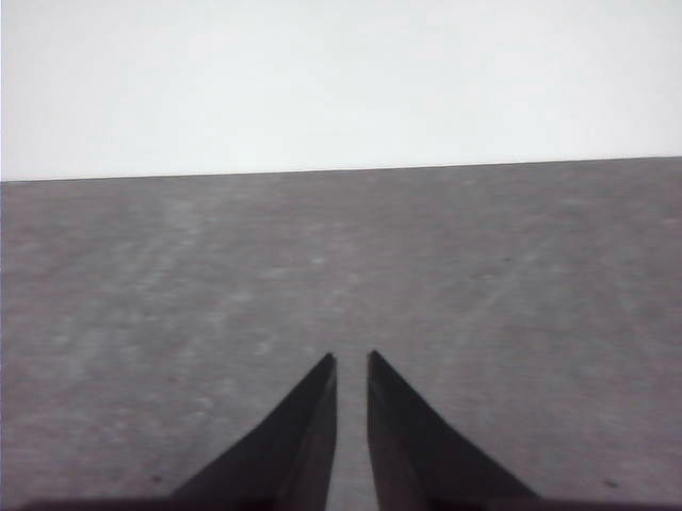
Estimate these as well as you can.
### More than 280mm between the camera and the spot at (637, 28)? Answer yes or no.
Yes.

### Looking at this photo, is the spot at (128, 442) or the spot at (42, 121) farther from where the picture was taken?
spot at (42, 121)

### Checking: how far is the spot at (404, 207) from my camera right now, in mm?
599

